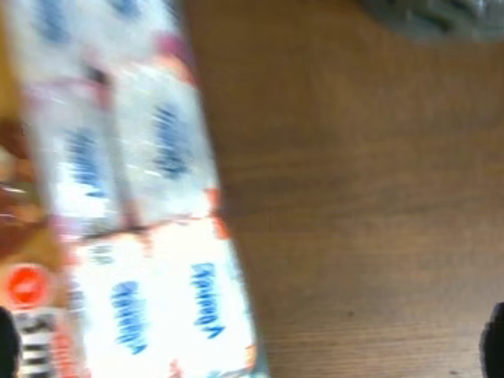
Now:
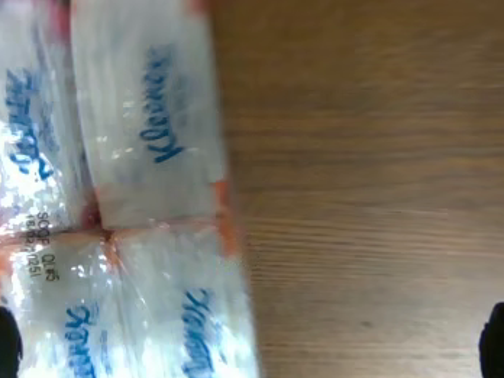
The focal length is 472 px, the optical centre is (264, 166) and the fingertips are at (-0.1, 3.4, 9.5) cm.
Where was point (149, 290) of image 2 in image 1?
[170, 266]
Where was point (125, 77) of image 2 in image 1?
[144, 126]
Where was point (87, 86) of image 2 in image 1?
[121, 134]
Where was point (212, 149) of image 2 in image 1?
[205, 167]
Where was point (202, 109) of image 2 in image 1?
[196, 142]
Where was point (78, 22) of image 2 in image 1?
[113, 96]
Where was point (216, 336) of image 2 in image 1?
[219, 296]
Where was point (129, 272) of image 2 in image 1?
[157, 254]
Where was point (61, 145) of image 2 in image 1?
[107, 175]
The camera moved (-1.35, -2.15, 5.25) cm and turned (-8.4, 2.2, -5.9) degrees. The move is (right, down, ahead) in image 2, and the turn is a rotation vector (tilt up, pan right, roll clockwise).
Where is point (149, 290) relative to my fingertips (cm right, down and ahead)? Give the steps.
Match in image 1: (170, 266)
Lens distortion: small
Without the rotation = (170, 266) rotated by (8.4, -2.2, 5.9) degrees = (147, 185)
Disparity in y = 185 − 290 = -105 px
Pixels from centre = 185 − 166 = 19 px
Depth = (focal length × move down − pixels from centre × move ahead) ÷ disparity = (472 × (-2.15) − 19 × 5.25) ÷ (-105) = (-1014.8 − 99.75) ÷ (-105) = -1114.55 ÷ (-105) = 10.6 cm
Right of the camera = (x − centre x) × depth ÷ focal length = (149 − 264) × 10.6 ÷ 472 = -2.6 cm
Down from the camera = (y − centre y) × depth ÷ focal length = (290 − 166) × 10.6 ÷ 472 = 2.8 cm
From the fingertips = (right, down, depth) − fingertips = (-2.6, 2.8, 10.6) − (-0.1, 3.4, 9.5) = (-2.5, -0.6, 1.1) cm
Would the fingertips close on that exact spot? maybe
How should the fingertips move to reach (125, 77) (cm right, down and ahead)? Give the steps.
Match in image 1: (144, 126)
Lens distortion: small
Without the rotation = (144, 126) rotated by (8.4, -2.2, 5.9) degrees = (130, 41)
Disparity in y = 41 − 77 = -36 px
Pixels from centre = 41 − 166 = -125 px
Depth = (focal length × move down − pixels from centre × move ahead) ÷ disparity = (472 × (-2.15) − (-125) × 5.25) ÷ (-36) = (-1014.8 − (-656.25)) ÷ (-36) = -358.55 ÷ (-36) = 10.0 cm
Right of the camera = (x − centre x) × depth ÷ focal length = (125 − 264) × 10.0 ÷ 472 = -2.9 cm
Down from the camera = (y − centre y) × depth ÷ focal length = (77 − 166) × 10.0 ÷ 472 = -1.9 cm
From the fingertips = (right, down, depth) − fingertips = (-2.9, -1.9, 10.0) − (-0.1, 3.4, 9.5) = (-2.8, -5.3, 0.5) cm
Would the fingertips close on that exact spot? no
